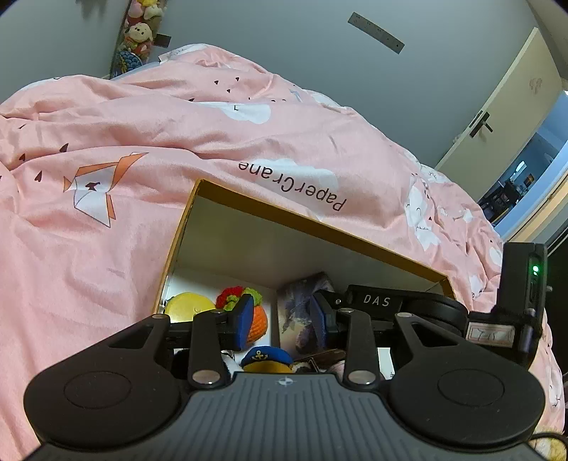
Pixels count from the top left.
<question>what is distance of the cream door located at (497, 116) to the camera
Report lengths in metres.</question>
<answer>About 1.408 metres.</answer>
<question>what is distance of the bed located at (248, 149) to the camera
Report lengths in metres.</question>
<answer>About 0.382 metres.</answer>
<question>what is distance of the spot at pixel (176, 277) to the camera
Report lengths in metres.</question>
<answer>About 0.242 metres.</answer>
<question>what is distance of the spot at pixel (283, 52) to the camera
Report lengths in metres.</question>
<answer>About 1.476 metres.</answer>
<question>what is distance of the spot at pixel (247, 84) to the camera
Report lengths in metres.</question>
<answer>About 0.576 metres.</answer>
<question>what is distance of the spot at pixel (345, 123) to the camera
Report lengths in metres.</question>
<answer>About 0.495 metres.</answer>
